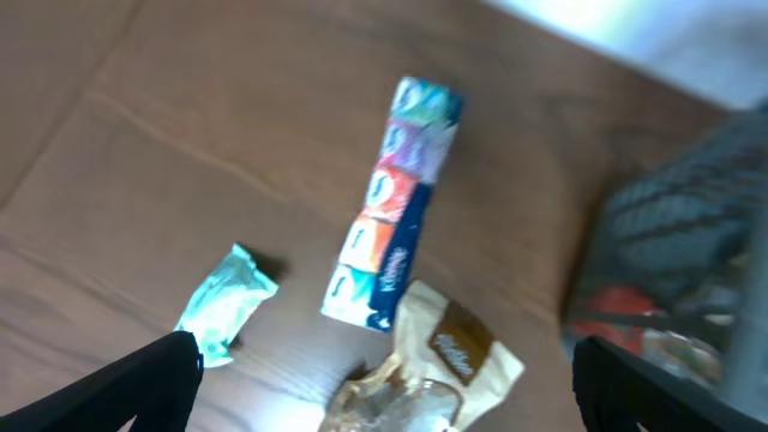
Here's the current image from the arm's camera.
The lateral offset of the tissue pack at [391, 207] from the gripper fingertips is 0.6 cm to the right.
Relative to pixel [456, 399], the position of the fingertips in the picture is higher.
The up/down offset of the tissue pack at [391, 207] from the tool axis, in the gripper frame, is 9.3 cm down.
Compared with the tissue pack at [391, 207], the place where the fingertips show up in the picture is lower.
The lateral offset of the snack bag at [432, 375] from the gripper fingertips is 4.6 cm to the right.
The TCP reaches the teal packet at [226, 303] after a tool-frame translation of 16.0 cm to the left, 17.7 cm down and 24.0 cm forward.
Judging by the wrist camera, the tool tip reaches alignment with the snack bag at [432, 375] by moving down.
